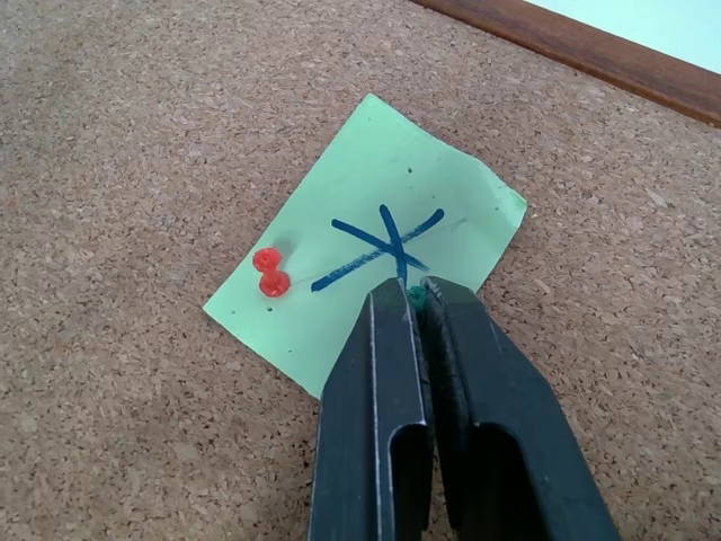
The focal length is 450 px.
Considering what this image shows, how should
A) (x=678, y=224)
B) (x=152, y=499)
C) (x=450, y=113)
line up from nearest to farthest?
1. (x=152, y=499)
2. (x=678, y=224)
3. (x=450, y=113)

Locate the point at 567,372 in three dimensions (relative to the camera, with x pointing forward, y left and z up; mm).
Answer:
(97, -47, -23)

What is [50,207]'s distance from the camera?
0.13m

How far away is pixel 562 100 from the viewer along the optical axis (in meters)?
0.13

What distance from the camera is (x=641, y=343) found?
9.9cm

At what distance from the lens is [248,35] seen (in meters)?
0.15

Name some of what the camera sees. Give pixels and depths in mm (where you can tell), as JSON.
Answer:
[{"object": "green note", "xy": [372, 203], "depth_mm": 118}, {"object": "green pushpin", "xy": [416, 295]}, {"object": "red pushpin", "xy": [272, 274], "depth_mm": 105}]

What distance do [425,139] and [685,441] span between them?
0.309ft

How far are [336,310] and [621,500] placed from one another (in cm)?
7.0

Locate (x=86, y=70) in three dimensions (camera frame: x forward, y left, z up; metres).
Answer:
(0.151, 0.092, 0.069)

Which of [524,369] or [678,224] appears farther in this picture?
[678,224]

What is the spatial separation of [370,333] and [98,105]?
0.13 meters

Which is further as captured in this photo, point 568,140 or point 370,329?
point 568,140

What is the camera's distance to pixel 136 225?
0.398ft

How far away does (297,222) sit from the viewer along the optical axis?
117 millimetres

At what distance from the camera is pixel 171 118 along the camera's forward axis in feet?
0.45

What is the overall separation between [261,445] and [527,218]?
0.09 metres

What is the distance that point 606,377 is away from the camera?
96 mm
